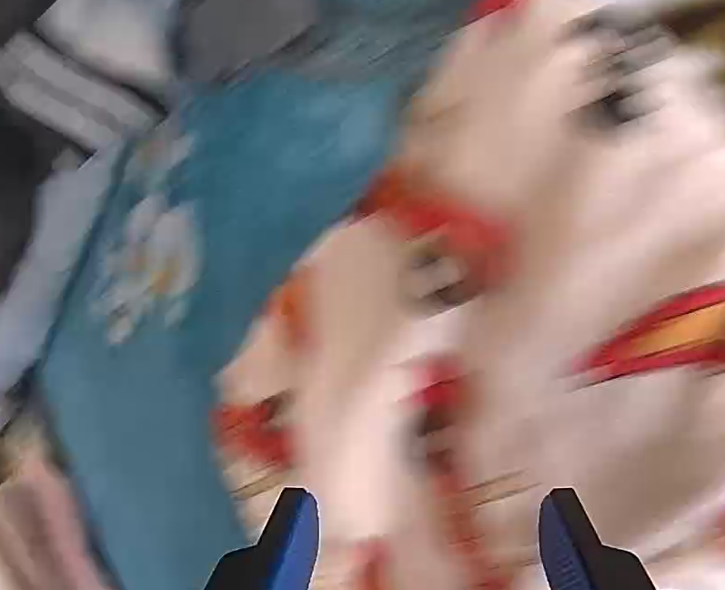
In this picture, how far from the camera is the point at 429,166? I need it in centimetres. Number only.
19.8
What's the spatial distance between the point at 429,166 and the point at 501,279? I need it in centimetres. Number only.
5.2
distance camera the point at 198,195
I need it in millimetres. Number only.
340
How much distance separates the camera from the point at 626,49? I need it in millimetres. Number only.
152
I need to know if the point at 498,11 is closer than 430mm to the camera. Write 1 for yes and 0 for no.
1
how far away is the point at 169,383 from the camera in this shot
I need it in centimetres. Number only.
37.7
